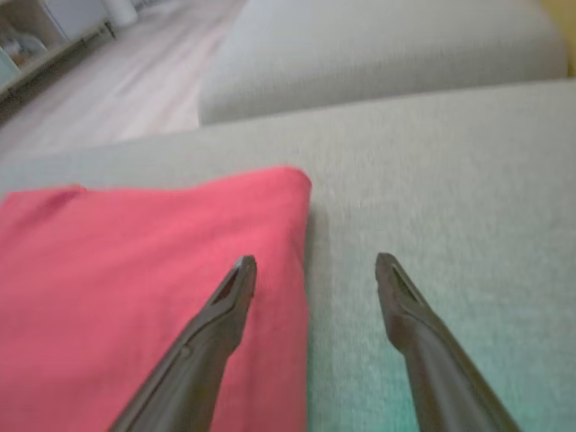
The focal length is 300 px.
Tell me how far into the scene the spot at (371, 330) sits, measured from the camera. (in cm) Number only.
11.8
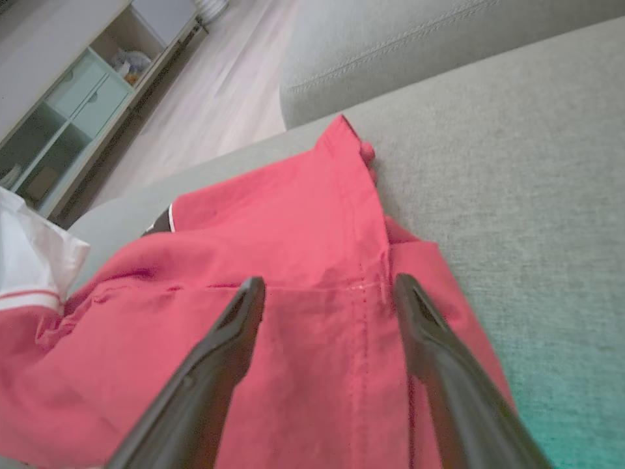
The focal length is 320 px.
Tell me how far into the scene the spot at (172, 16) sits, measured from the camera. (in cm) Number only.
243.7
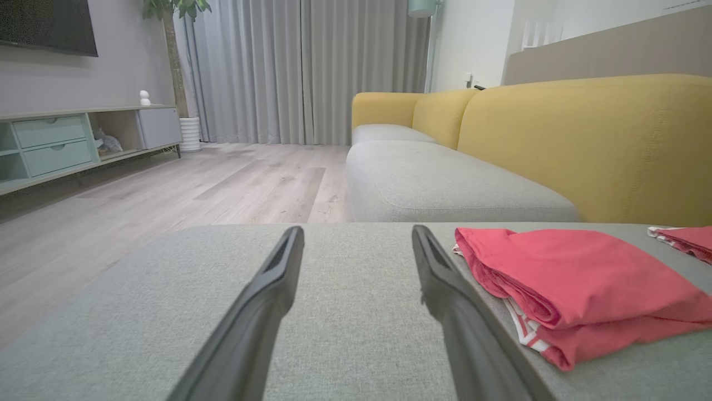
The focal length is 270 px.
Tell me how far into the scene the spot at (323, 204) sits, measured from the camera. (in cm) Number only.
159.8
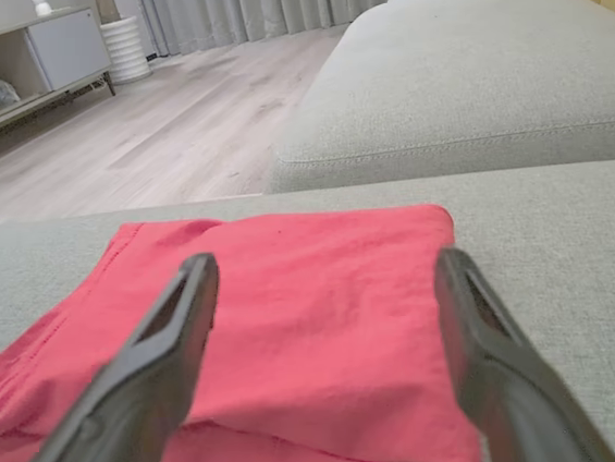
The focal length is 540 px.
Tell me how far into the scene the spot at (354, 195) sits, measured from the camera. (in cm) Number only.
42.1
